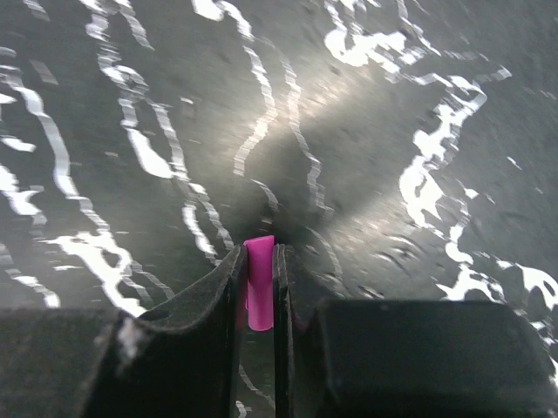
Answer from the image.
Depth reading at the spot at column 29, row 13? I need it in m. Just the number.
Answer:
0.151
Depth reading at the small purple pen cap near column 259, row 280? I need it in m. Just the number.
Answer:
0.146
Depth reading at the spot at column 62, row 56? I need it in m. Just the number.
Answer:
0.153
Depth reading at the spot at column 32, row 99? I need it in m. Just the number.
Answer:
0.157
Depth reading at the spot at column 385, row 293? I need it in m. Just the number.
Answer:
0.166
